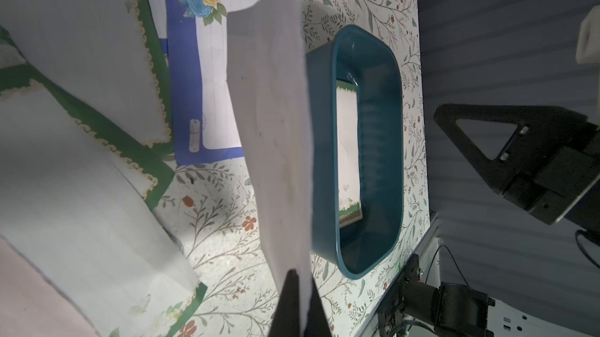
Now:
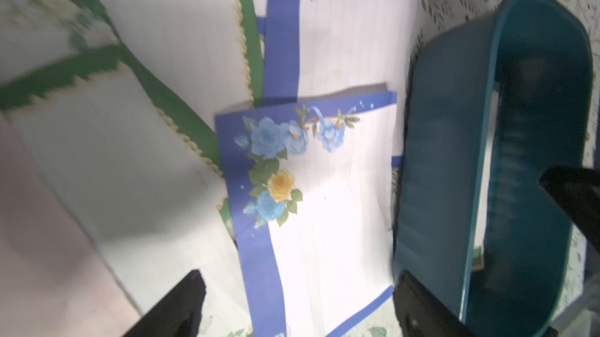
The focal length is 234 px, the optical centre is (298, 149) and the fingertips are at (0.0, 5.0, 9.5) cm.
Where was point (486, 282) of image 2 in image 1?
[365, 228]
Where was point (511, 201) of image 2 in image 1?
[377, 166]
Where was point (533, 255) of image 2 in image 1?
[388, 200]
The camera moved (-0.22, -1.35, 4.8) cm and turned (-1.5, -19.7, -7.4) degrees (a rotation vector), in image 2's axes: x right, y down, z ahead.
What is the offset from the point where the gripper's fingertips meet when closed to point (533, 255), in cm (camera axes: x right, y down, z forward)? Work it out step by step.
In image 1: (388, 200)
Lens distortion: small
Corrected for the turn = (388, 200) rotated by (1.5, 19.7, 7.4) degrees = (489, 224)
Parallax in x = 489 - 533 = -44 px
Pixels from centre = 489 - 298 = 191 px
Depth = (focal length × move right - pixels from centre × move ahead) / parallax = (234 × (-0.22) - 191 × 4.8) / (-44) = (-51.48 - 916.8) / (-44) = -968.28 / (-44) = 22.0 cm
Right of the camera ≈ 22.2 cm
Down from the camera ≈ 9.4 cm
From the fingertips = (right, down, depth) - fingertips = (22.2, 9.4, 22.0) - (0.0, 5.0, 9.5) = (22.2, 4.4, 12.5) cm
Between the fingers? no
